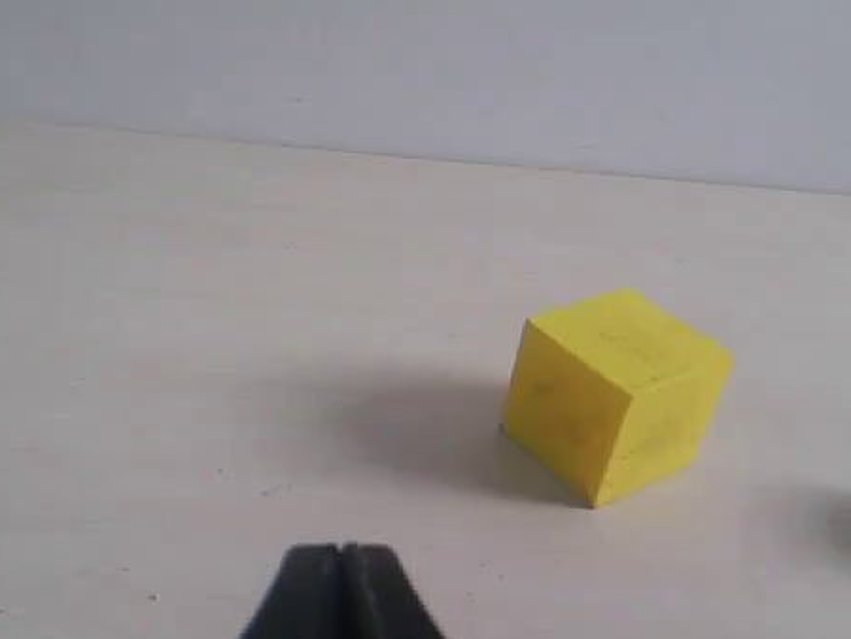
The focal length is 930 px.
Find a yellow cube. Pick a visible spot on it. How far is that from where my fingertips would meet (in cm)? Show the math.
Where the fingertips would meet: pixel (351, 614), depth ≈ 12.0 cm
Yellow cube: pixel (617, 384), depth ≈ 35.4 cm
Forward = object depth − fingertip depth = 35.4 − 12.0 = 23.4 cm
Right of the fingertips ≈ 10.4 cm
Down from the fingertips ≈ -2.5 cm
Distance = √(forward² + right² + down²) = √(23.4² + 10.4² + (-2.5)²) = 25.7 cm
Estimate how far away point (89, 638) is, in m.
0.315
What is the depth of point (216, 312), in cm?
48.0
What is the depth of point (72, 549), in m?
0.345
